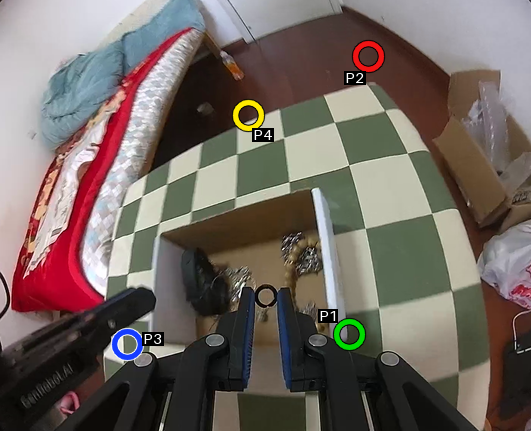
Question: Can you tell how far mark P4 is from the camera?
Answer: Mark P4 lies at roughly 44.9 inches from the camera.

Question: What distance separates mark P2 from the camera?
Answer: In camera coordinates, mark P2 has a depth of 39.4 inches.

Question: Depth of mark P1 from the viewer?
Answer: Measured from the camera, mark P1 is 7.2 inches away.

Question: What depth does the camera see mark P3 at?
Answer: The depth of mark P3 is 11.3 inches.

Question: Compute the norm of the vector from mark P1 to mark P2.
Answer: The direct distance between mark P1 and mark P2 works out to 54.8 inches.

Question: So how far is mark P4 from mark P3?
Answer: A string stretched from mark P4 to mark P3 would measure 44.2 inches.

